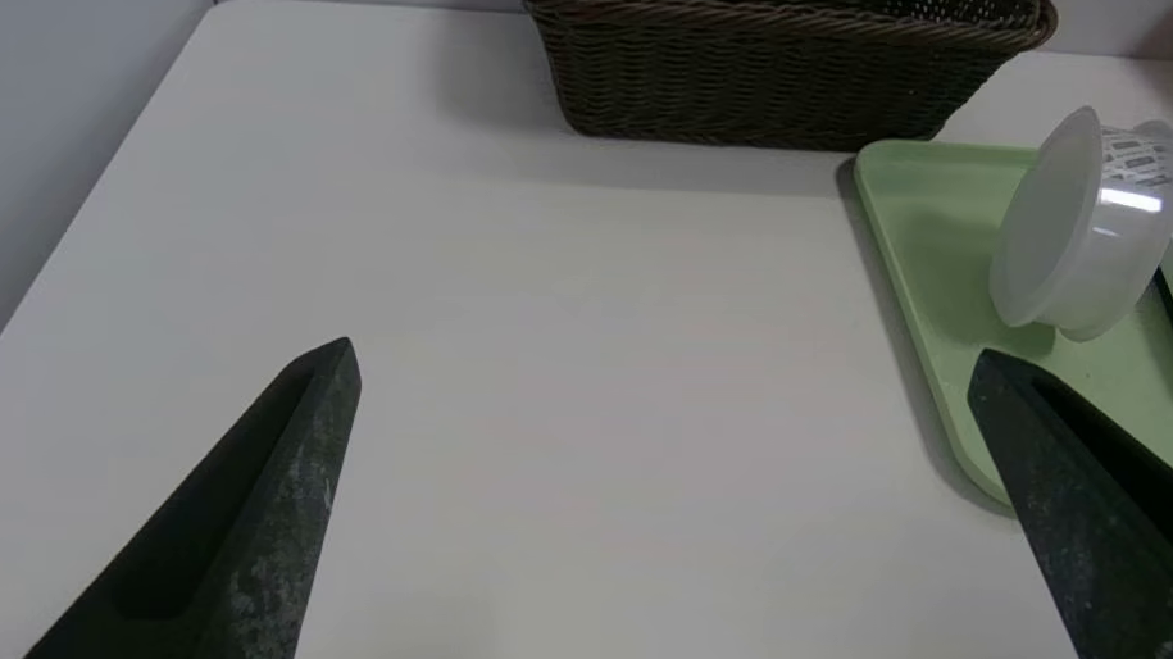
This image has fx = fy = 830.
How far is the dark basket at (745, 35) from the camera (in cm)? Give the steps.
Actual span ≈ 26.3 cm
Opposite edges: (542, 37), (1048, 37)
Span in the image = 1048 - 542 = 506 px
Distance from the camera = focal length * actual span / span in the image = 830 * 26.3 / 506 = 43.1 cm
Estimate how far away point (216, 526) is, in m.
0.085
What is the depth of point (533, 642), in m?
0.291
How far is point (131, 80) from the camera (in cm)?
50.4
